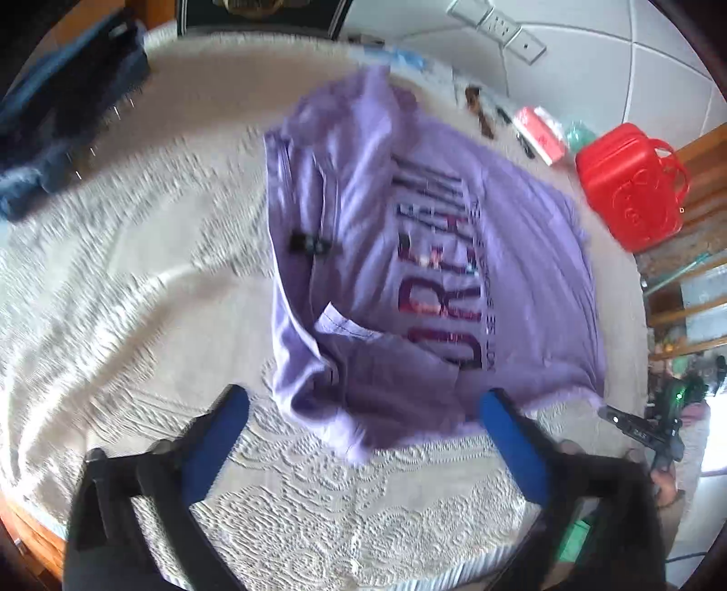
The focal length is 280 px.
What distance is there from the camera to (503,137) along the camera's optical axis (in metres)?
0.375

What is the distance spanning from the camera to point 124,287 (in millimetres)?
164

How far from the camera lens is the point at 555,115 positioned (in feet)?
1.744

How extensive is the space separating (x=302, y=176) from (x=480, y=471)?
33.4cm

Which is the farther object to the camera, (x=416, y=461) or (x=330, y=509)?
(x=416, y=461)

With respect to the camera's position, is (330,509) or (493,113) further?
(493,113)

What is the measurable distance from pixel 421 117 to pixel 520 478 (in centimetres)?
39.5

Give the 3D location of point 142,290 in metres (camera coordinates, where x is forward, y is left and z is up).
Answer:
(0.170, 0.172, 0.013)

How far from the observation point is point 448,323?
250 mm

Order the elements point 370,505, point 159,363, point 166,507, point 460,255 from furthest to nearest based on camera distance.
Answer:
point 460,255 → point 370,505 → point 159,363 → point 166,507

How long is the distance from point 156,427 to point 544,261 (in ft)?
1.536

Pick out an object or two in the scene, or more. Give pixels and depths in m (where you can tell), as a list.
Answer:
- red plastic case (632, 187)
- purple T-shirt (523, 255): 0.309 m
- white lace tablecloth (136, 296)

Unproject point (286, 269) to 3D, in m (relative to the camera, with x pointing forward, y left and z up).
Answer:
(0.210, 0.058, 0.030)

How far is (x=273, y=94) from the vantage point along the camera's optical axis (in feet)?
0.800

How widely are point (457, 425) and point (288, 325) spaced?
171 millimetres

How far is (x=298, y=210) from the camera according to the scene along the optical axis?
8.72 inches

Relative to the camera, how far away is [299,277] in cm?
21.3

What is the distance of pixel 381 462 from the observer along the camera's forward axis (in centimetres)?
20.6
